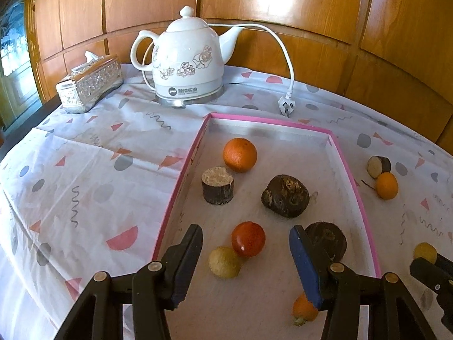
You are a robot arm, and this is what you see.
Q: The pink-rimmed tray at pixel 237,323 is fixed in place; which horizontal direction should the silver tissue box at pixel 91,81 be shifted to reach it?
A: right
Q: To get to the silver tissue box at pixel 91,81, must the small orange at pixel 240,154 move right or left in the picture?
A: left
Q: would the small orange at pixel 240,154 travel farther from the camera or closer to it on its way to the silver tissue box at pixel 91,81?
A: farther
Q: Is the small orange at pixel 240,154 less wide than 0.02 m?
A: no
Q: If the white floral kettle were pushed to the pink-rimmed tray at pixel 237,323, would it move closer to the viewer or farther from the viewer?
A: closer
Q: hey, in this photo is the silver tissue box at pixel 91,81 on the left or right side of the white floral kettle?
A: left
